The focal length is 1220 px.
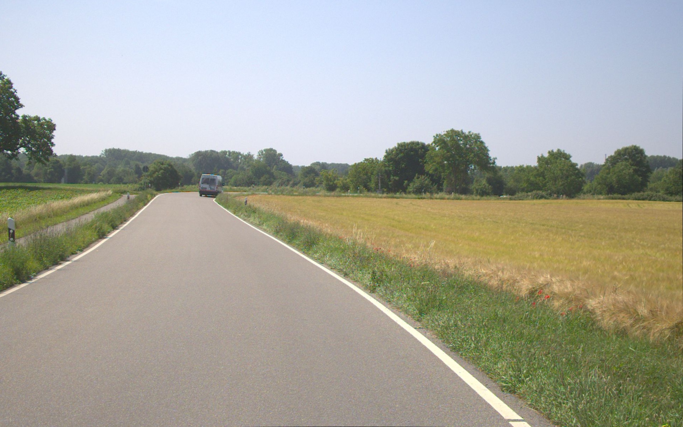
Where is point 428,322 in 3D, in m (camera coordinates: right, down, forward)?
(1.09, 1.36, 14.80)

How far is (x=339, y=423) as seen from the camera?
27.6 feet

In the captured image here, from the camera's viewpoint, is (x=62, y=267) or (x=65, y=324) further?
(x=62, y=267)

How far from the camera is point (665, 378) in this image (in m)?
9.89

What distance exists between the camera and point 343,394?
32.0 feet

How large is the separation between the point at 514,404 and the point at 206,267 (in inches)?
678

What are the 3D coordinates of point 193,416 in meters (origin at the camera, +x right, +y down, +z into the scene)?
(-1.03, 1.46, 8.67)

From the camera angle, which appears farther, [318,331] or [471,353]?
[318,331]

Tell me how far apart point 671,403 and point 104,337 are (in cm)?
705

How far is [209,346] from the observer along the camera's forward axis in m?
12.8

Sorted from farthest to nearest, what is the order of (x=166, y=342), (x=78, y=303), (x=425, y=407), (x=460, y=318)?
(x=78, y=303), (x=460, y=318), (x=166, y=342), (x=425, y=407)

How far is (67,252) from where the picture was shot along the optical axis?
2605 cm

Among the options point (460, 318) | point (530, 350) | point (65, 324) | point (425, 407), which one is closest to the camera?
point (425, 407)

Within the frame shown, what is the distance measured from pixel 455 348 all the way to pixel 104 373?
370 cm

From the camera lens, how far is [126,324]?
15.2 metres

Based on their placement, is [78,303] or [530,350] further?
[78,303]

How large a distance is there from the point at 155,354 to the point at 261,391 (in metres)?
2.65

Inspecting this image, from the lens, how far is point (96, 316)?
15.9 meters

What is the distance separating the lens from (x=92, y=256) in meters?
29.3

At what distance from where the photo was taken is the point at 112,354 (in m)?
12.0

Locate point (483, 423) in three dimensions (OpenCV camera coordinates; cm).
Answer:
(100, 147, 844)

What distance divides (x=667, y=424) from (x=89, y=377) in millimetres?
5179

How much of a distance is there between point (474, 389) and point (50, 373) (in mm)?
3807
